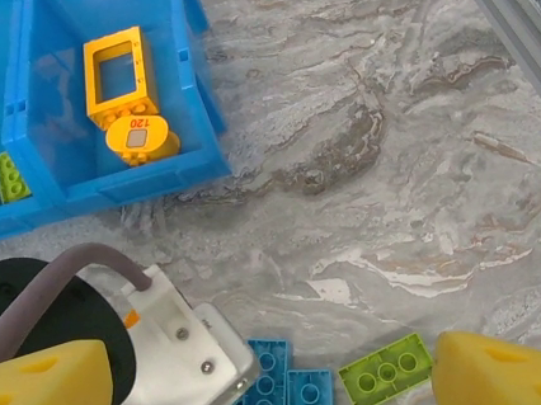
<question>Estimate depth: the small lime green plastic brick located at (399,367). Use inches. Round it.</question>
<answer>~13 in</answer>
